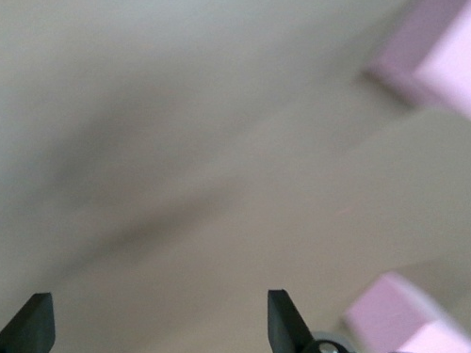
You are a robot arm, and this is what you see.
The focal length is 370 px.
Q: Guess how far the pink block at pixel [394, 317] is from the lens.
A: 31.5 cm
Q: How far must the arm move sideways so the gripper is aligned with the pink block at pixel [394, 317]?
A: 19.4 cm to the right
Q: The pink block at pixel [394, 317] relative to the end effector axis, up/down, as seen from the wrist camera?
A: 9.2 cm down
